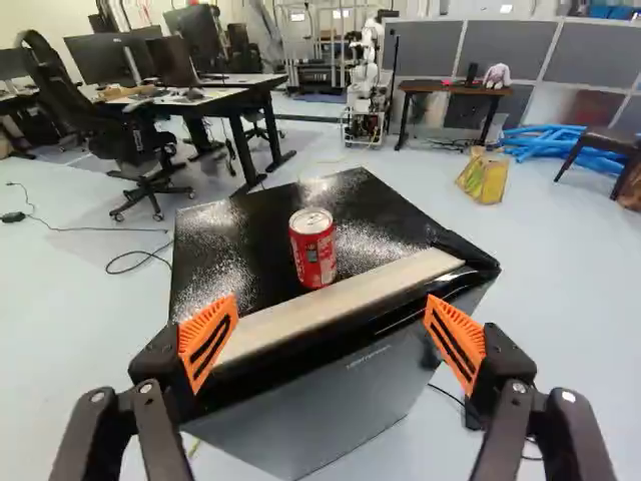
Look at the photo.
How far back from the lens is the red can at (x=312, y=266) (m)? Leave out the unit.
0.314
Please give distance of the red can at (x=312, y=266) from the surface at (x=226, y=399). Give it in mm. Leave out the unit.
181
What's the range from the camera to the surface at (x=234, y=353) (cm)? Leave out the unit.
28.8
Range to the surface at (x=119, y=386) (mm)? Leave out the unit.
969
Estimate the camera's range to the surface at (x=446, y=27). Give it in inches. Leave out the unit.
99.0
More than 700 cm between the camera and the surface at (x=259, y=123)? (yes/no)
no
